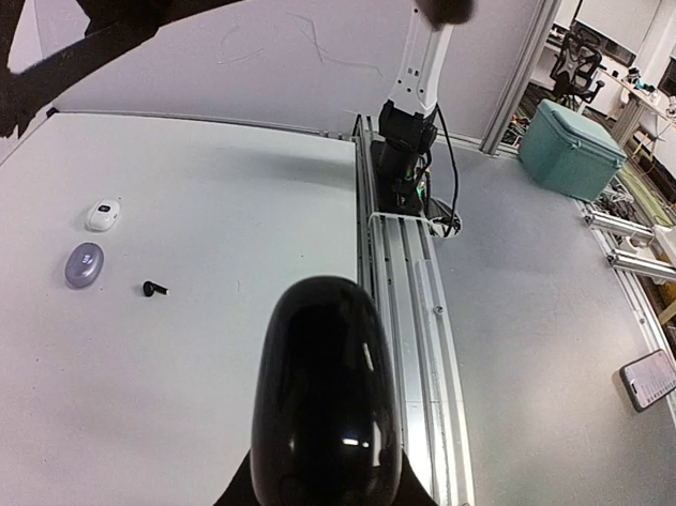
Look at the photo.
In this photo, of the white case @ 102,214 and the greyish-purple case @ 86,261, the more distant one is the white case.
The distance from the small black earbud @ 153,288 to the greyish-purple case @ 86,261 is 4 in.
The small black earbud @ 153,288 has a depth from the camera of 16 in.
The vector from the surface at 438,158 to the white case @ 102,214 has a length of 24 in.
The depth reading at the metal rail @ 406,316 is 18 in.
